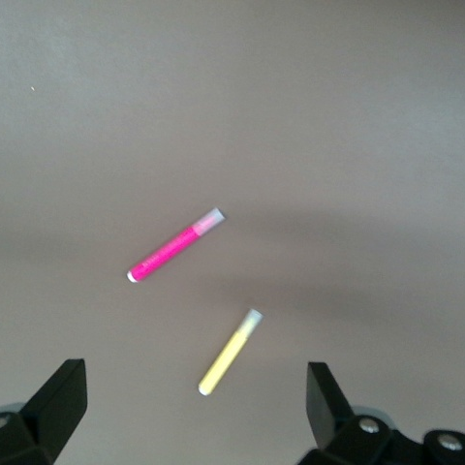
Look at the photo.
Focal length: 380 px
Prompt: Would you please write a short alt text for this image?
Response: A pink pen and a yellow pen lie on a plain grey surface in front of a black gripper.

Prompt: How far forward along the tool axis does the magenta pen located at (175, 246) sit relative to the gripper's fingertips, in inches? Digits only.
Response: 10.9

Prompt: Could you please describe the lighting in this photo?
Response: Soft and rather dim, with faint shadows

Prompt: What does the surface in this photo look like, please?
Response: A plain, smooth, greyish surface

